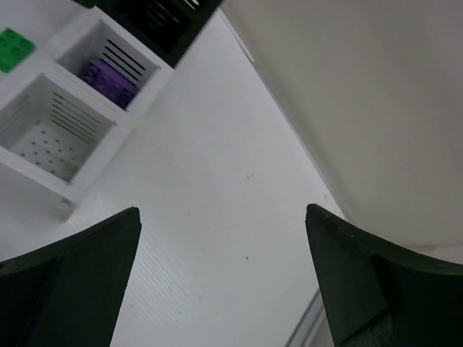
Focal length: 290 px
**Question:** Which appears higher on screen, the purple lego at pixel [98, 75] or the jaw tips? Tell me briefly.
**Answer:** The purple lego at pixel [98, 75] is higher in the image.

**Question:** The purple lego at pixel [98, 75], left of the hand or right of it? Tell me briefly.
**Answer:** That's left.

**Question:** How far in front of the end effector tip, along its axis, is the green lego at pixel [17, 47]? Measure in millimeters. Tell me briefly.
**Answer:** That'd be 260 millimetres.

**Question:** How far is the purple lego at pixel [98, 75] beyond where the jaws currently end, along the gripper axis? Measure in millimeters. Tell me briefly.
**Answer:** 233 millimetres forward.

